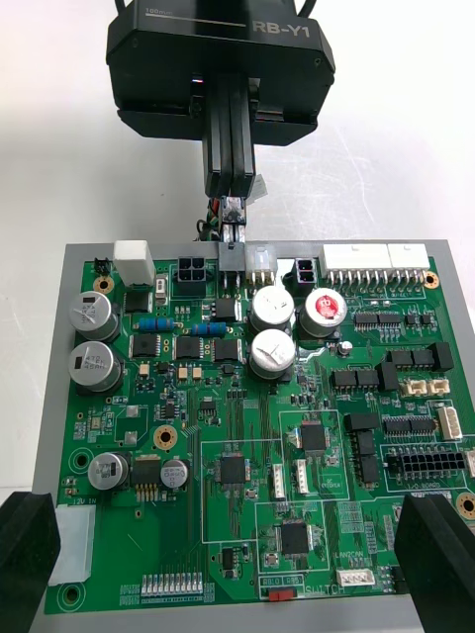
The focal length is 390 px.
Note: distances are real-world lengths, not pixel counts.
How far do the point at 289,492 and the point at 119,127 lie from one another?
0.418 metres

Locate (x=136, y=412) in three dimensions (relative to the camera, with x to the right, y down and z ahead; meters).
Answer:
(-0.039, 0.039, 0.159)

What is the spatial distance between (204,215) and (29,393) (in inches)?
8.83

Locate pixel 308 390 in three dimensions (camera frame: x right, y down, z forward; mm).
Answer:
(32, 31, 166)

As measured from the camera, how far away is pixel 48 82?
44.9 centimetres

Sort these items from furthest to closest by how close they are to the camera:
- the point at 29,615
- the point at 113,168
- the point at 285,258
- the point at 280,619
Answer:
the point at 113,168 → the point at 285,258 → the point at 280,619 → the point at 29,615

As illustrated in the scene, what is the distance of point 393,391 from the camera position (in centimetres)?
16.5

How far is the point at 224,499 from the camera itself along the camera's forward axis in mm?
148

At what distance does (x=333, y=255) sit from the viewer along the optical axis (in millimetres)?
183

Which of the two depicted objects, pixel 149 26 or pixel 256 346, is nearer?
pixel 256 346

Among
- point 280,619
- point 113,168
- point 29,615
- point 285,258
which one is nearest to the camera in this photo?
point 29,615

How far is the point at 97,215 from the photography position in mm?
379

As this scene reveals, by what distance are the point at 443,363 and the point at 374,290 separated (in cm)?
4.5

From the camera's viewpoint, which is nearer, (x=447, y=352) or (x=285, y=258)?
(x=447, y=352)

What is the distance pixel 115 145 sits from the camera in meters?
0.414

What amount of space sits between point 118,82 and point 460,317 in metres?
0.209

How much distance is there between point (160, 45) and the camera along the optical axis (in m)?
0.185

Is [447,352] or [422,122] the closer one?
[447,352]

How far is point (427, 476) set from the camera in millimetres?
153

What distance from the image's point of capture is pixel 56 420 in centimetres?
15.7

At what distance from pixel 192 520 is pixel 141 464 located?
0.029 metres

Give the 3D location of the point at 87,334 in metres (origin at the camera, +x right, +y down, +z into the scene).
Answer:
(-0.060, 0.007, 0.160)

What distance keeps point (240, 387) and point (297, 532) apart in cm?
5.9
